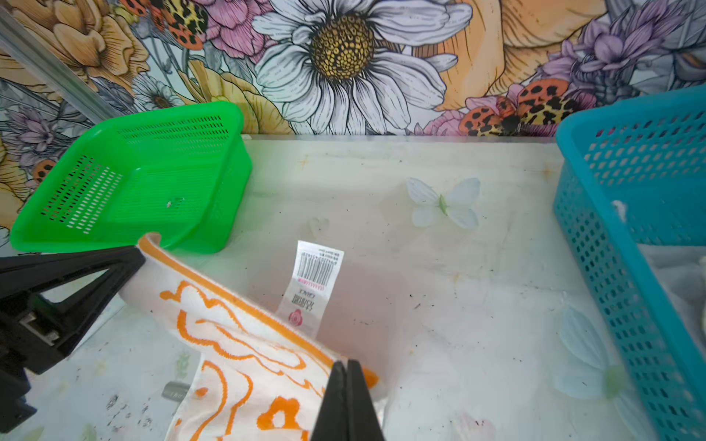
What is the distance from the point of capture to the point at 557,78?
321 millimetres

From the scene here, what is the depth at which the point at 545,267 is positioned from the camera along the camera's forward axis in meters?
0.292

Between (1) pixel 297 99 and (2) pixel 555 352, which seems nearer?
(2) pixel 555 352

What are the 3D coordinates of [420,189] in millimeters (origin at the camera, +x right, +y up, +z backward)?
(112, 62, -375)

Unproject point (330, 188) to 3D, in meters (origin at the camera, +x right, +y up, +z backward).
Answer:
(-0.027, 0.070, -0.415)

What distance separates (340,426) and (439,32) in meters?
0.396

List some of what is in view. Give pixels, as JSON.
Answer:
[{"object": "sewn label", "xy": [316, 279]}]

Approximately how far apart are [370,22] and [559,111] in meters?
0.293

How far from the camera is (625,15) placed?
258 millimetres

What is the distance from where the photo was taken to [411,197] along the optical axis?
0.373m

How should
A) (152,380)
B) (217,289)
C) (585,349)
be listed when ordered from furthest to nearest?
(152,380), (585,349), (217,289)

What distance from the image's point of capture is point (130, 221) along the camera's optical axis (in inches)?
18.96

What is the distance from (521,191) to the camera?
0.339 m

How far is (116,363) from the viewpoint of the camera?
0.362 m

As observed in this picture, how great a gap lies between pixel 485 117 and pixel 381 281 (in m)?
0.296

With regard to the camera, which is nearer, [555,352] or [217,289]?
[217,289]

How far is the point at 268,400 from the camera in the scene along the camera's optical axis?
259 millimetres

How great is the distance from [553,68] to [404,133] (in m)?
0.212
